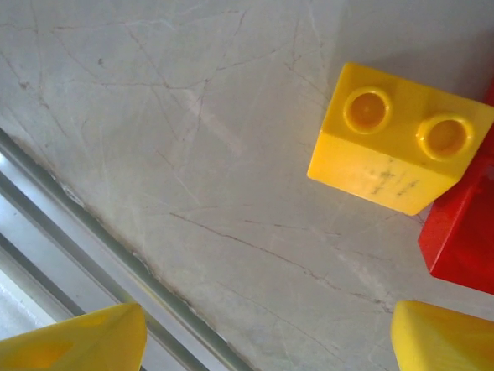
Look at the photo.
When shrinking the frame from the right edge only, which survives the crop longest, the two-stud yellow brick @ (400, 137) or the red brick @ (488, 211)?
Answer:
the two-stud yellow brick
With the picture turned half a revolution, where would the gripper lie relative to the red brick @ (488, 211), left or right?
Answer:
right
